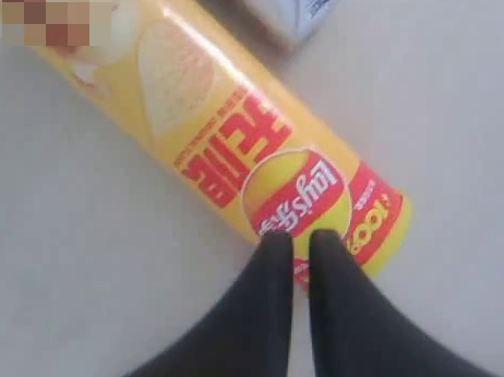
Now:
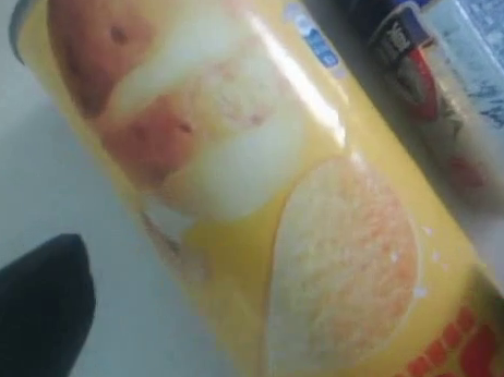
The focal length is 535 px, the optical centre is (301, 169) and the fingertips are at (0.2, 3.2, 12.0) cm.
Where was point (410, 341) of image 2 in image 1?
[216, 100]
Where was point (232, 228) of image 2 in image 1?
[115, 65]
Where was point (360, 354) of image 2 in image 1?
[193, 111]
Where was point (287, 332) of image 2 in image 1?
[155, 110]
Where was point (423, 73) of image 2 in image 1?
out of view
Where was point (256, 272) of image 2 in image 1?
[133, 84]
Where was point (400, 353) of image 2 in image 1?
[212, 106]
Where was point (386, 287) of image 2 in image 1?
[199, 77]
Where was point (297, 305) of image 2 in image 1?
[156, 95]
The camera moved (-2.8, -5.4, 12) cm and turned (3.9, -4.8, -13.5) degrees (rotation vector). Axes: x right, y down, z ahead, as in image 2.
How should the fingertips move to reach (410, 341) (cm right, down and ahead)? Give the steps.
Same point in image 1: (216, 100)
Lens distortion: small
Corrected for the turn = (216, 100) rotated by (-3.9, 4.8, 13.5) degrees = (275, 124)
Parallax in y = 124 − 341 = -217 px
Pixels from centre = 124 − 169 = -45 px
Depth = (focal length × move down − pixels from centre × move ahead) ÷ parallax = (535 × (-5.4) − (-45) × 12) ÷ (-217) = (-2889 − (-540)) ÷ (-217) = -2349 ÷ (-217) = 10.8 cm
Right of the camera = (x − centre x) × depth ÷ focal length = (410 − 301) × 10.8 ÷ 535 = 2.2 cm
Down from the camera = (y − centre y) × depth ÷ focal length = (341 − 169) × 10.8 ÷ 535 = 3.5 cm
Offset = (right, down, depth) − fingertips = (2.2, 3.5, 10.8) − (0.2, 3.2, 12.0) = (2.0, 0.3, -1.2) cm
Between the fingers? maybe
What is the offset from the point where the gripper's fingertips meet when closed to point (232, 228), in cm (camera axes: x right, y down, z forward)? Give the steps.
Same point in image 1: (115, 65)
Lens distortion: small
Corrected for the turn = (115, 65) rotated by (-3.9, 4.8, 13.5) degrees = (189, 70)
Parallax in y = 70 − 228 = -158 px
Pixels from centre = 70 − 169 = -99 px
Depth = (focal length × move down − pixels from centre × move ahead) ÷ parallax = (535 × (-5.4) − (-99) × 12) ÷ (-158) = (-2889 − (-1188)) ÷ (-158) = -1701 ÷ (-158) = 10.8 cm
Right of the camera = (x − centre x) × depth ÷ focal length = (232 − 301) × 10.8 ÷ 535 = -1.4 cm
Down from the camera = (y − centre y) × depth ÷ focal length = (228 − 169) × 10.8 ÷ 535 = 1.2 cm
Offset = (right, down, depth) − fingertips = (-1.4, 1.2, 10.8) − (0.2, 3.2, 12.0) = (-1.6, -2.0, -1.2) cm
Between the fingers? no
